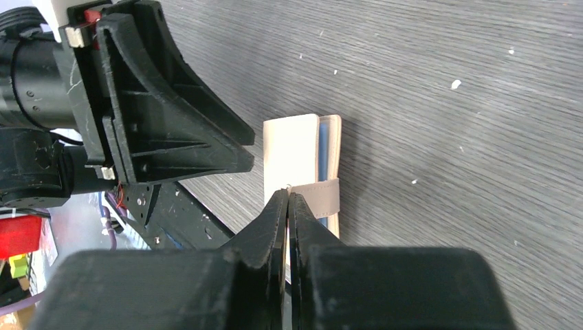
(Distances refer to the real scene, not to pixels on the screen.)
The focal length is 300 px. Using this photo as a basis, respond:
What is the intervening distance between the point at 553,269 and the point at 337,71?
0.170 m

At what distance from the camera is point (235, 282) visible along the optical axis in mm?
39

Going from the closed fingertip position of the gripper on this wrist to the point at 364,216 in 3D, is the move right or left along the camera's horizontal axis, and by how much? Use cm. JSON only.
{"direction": "right", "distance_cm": 5.3}

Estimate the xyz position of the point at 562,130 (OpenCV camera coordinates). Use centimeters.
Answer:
(13.2, -1.8, 14.5)

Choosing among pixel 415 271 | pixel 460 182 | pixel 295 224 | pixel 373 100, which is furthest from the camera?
pixel 373 100

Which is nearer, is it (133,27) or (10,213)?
(133,27)

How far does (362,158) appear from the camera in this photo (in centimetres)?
20.7

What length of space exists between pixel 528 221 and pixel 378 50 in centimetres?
13.2

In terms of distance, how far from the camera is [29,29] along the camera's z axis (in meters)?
0.177

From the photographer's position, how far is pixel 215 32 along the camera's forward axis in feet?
0.951

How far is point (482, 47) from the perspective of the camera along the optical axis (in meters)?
0.162

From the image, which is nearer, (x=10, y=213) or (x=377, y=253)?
(x=377, y=253)

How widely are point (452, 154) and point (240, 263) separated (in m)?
0.169

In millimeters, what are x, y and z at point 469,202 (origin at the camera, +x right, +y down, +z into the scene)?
(101, 21, 170)

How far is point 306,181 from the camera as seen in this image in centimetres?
18.8

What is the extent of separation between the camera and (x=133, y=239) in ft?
1.329

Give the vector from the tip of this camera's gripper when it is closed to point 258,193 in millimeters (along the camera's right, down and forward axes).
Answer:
(-28, 8, 118)

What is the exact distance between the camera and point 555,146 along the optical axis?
0.147 meters

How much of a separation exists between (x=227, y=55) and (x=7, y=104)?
167 mm

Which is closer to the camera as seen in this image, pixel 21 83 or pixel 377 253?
pixel 377 253

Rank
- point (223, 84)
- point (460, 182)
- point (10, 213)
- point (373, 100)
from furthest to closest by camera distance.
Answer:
point (10, 213), point (223, 84), point (373, 100), point (460, 182)

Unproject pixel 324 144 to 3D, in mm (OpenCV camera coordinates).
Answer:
(20, -14, 191)

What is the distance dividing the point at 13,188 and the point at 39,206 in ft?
0.152

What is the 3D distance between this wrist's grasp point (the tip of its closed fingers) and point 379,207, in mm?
82

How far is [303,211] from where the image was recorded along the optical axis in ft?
0.375

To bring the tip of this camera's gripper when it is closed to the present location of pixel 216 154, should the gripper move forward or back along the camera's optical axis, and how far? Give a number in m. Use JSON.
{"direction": "forward", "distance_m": 0.055}

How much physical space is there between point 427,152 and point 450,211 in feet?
0.122
